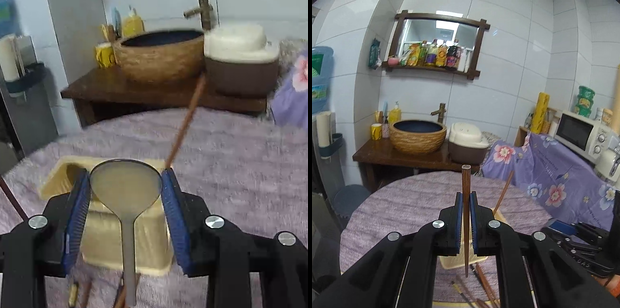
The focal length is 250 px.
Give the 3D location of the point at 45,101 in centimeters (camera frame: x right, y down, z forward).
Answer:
(-52.2, -24.3, 109.6)

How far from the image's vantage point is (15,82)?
81.7 centimetres

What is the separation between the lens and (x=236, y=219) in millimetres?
377

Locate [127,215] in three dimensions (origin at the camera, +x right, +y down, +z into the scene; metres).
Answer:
(-0.012, 0.030, 0.117)

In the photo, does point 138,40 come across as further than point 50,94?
No

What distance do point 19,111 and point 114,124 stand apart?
0.559 m

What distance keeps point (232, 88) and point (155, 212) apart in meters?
0.572

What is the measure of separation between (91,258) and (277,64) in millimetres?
674

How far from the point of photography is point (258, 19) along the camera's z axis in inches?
36.15

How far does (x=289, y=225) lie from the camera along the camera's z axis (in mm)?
341

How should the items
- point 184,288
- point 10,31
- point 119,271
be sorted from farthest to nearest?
point 10,31
point 119,271
point 184,288

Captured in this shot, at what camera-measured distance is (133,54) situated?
782 mm

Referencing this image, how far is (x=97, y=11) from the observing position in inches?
42.31

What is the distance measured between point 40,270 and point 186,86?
2.641 feet

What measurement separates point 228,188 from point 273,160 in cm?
12.3

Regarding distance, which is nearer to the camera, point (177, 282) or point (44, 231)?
point (44, 231)

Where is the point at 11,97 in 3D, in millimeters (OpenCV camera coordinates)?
(-592, -217, 890)

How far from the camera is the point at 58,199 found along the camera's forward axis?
0.097 m

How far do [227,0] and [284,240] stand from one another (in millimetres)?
1128

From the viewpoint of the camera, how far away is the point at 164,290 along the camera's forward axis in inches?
11.84

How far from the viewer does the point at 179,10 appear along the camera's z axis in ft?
3.340

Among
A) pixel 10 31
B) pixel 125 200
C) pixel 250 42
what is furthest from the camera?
pixel 10 31

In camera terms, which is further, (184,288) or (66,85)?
(66,85)
